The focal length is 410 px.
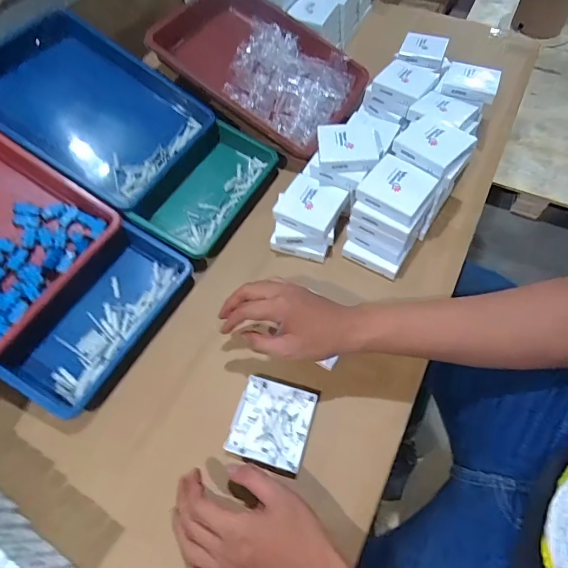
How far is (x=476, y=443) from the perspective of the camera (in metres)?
0.460

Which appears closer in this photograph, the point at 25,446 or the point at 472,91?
the point at 25,446

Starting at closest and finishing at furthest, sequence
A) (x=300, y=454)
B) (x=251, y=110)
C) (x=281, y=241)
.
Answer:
(x=300, y=454)
(x=281, y=241)
(x=251, y=110)

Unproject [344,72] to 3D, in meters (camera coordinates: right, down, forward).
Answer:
(0.116, -0.403, 0.724)

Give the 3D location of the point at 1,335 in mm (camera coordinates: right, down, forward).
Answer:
(-339, 59, 519)

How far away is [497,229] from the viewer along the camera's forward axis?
1446 mm

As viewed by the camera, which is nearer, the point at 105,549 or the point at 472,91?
the point at 105,549

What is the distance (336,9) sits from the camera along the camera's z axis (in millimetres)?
741

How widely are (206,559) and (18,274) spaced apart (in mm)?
405

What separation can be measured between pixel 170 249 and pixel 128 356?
0.501 feet

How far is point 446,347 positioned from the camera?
17.27 inches

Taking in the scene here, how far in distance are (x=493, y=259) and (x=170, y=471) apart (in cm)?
128.4

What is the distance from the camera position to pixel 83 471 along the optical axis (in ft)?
1.650

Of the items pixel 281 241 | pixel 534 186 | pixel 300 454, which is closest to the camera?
pixel 300 454

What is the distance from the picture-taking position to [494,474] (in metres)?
0.421

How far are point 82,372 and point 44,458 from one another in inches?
3.88

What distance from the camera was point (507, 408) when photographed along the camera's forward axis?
461 millimetres

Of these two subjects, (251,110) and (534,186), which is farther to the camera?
(534,186)

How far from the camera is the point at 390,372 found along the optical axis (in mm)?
514

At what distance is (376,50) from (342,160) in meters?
0.730

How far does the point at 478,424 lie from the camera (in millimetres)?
472

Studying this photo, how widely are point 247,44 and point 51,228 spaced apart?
1.485 feet

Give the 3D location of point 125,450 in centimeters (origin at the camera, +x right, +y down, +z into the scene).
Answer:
(-19.4, 20.2, 54.3)
